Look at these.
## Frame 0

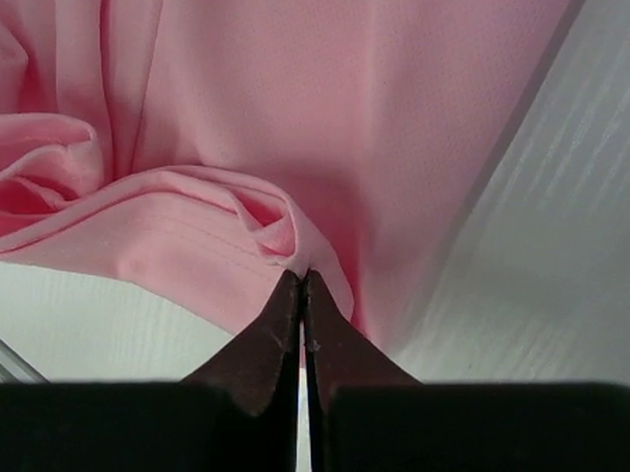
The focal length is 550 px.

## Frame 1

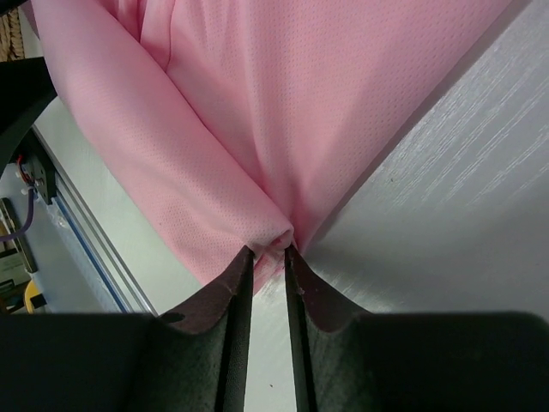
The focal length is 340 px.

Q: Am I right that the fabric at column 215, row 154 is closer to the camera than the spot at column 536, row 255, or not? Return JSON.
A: {"value": false}
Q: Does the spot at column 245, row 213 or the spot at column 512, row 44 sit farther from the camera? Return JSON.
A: {"value": "spot at column 245, row 213"}
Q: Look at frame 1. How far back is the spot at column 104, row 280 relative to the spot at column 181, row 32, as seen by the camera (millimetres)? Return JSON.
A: {"value_mm": 212}
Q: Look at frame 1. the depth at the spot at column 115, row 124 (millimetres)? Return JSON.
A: {"value_mm": 161}
